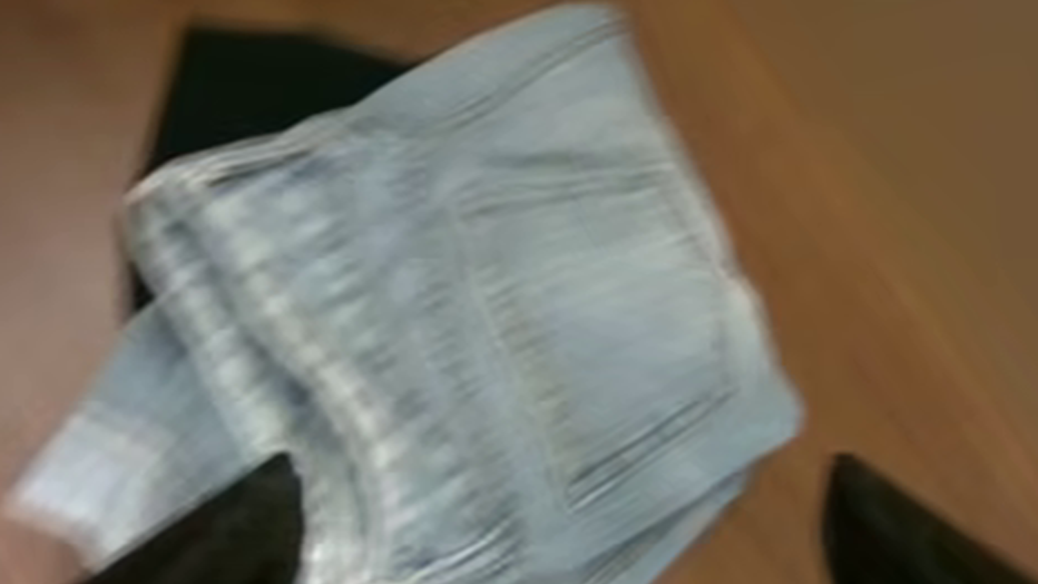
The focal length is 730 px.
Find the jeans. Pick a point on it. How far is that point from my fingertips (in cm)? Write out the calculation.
Where the fingertips would meet: at (564, 490), depth ≈ 9.5 cm
Jeans: at (502, 322), depth ≈ 30.1 cm
Ahead = object depth - fingertip depth = 30.1 - 9.5 = 20.6 cm
Right of the fingertips ≈ -2.8 cm
Down from the fingertips ≈ 0.3 cm
Straight-line distance = √(ahead² + right² + down²) = √(20.6² + (-2.8)² + 0.3²) = 20.8 cm
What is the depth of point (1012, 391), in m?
0.520
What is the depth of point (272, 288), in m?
0.264
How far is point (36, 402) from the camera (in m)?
0.278
